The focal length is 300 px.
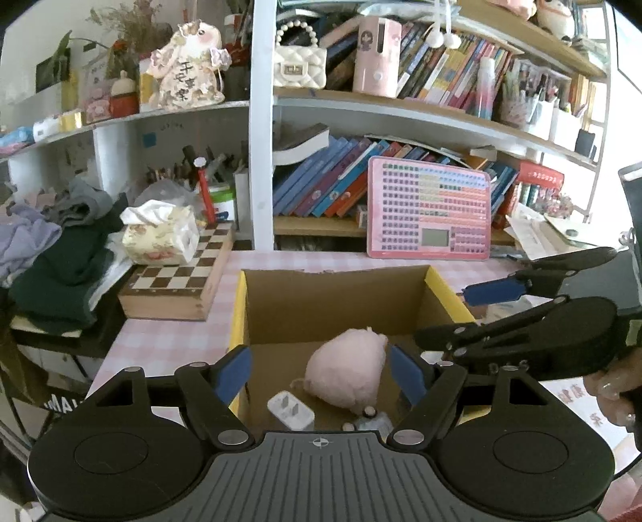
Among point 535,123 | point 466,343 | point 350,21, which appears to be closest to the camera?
point 466,343

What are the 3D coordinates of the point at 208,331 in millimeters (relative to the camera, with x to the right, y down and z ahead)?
(-166, 79, 407)

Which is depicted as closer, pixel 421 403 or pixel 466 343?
pixel 421 403

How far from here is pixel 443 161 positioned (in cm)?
62.8

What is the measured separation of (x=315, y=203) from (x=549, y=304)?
0.589m

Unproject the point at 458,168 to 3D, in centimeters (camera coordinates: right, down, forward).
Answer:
(31.5, -24.9, 61.2)

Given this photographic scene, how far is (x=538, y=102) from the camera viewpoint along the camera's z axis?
46.8cm

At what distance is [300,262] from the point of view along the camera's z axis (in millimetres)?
587

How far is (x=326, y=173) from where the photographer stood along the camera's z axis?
639mm

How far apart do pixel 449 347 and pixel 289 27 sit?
606mm

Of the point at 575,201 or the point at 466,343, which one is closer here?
the point at 466,343

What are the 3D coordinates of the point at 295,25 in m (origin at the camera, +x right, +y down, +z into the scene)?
(-0.051, -0.475, 0.416)

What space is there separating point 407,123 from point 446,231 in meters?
0.340

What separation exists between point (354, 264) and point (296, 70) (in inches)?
15.63

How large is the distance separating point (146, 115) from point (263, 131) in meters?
0.286

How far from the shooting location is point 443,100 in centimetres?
55.4

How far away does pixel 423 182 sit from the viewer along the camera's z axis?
1.997 ft

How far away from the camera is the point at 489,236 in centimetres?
64.5

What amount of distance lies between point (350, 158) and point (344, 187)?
68mm

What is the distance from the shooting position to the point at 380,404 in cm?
32.1

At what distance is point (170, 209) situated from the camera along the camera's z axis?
1.507ft

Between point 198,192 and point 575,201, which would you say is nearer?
point 198,192

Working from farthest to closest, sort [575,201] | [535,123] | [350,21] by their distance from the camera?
[575,201] > [535,123] > [350,21]
